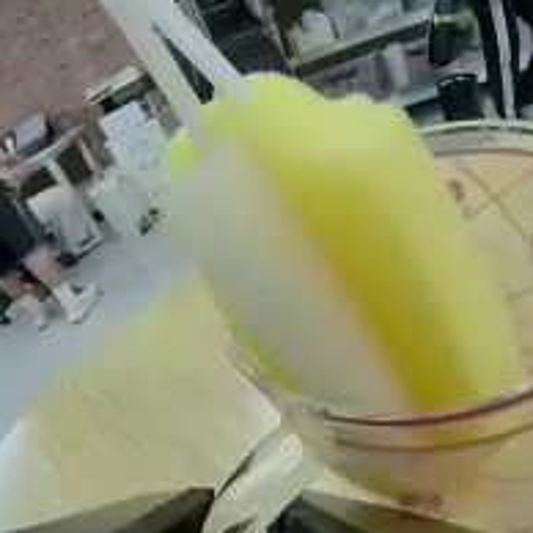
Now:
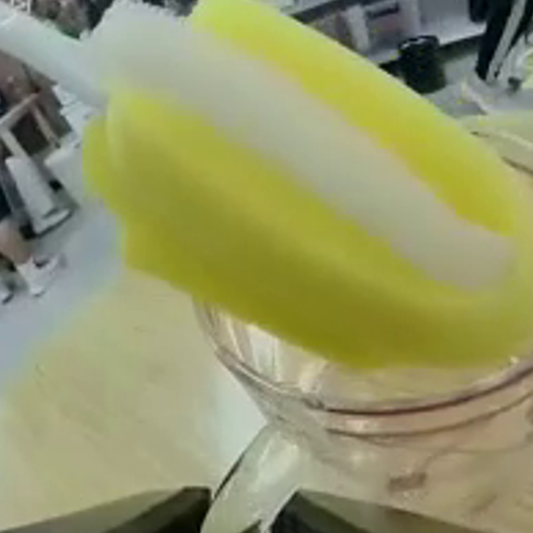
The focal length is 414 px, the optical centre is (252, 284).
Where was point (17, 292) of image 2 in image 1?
[55, 319]
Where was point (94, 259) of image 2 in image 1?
[131, 285]
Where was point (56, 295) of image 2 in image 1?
[93, 321]
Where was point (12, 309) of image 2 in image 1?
[48, 335]
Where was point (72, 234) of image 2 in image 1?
[109, 264]
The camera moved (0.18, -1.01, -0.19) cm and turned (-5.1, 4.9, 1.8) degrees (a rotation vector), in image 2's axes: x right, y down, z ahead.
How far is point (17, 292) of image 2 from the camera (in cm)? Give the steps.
Match in image 1: (55, 319)
Lens distortion: too large to triangulate
Depth: about 212.2 cm
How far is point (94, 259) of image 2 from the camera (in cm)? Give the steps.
Match in image 1: (131, 285)
Lens distortion: small
Without the rotation = (131, 285) rotated by (5.1, -4.9, -1.8) degrees = (90, 252)
Shift in y = 252 - 259 = -7 px, too small to triangulate
Depth: about 200.6 cm
